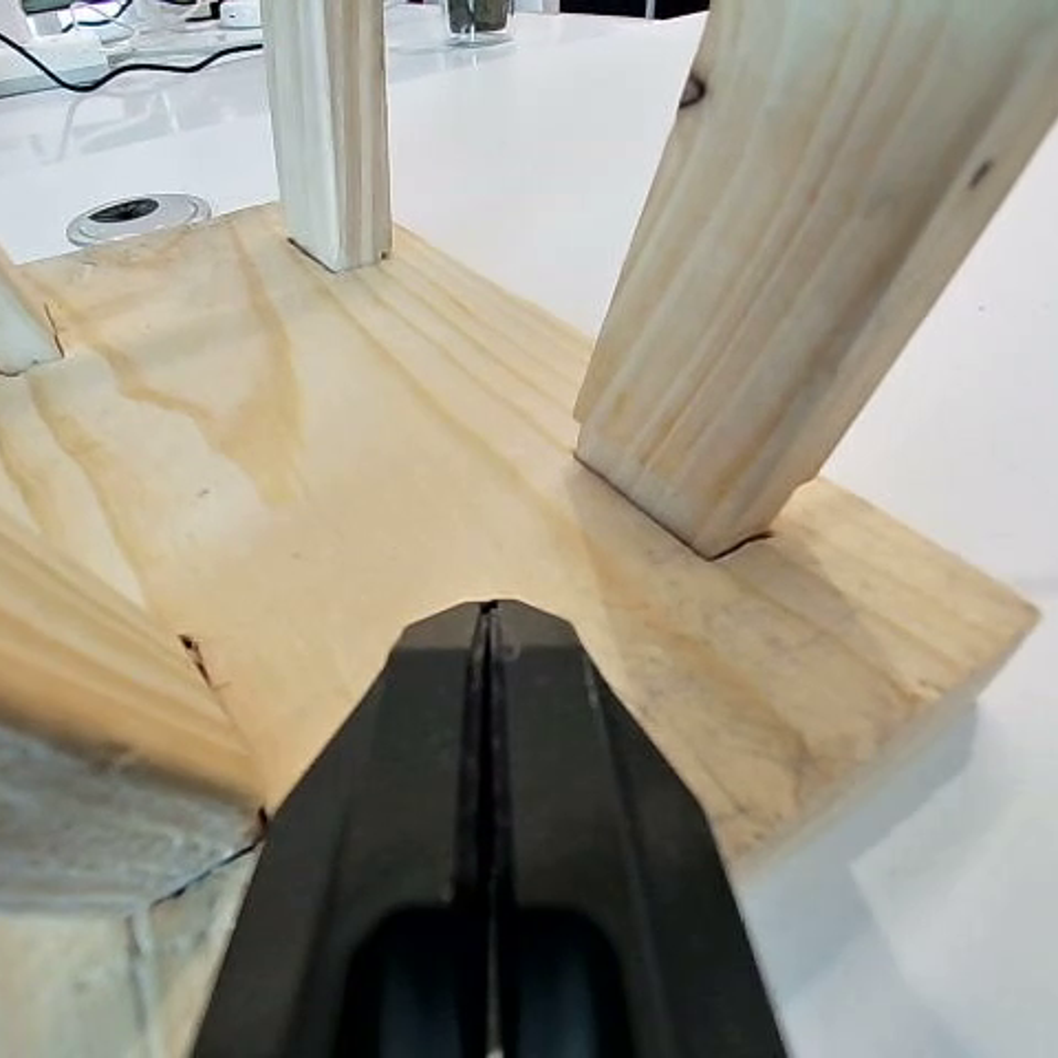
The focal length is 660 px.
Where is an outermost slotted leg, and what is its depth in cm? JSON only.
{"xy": [851, 137], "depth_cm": 8.6}
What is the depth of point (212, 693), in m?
0.10
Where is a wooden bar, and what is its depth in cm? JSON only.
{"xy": [322, 42], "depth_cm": 17.9}
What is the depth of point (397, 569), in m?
0.12
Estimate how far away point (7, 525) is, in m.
0.08
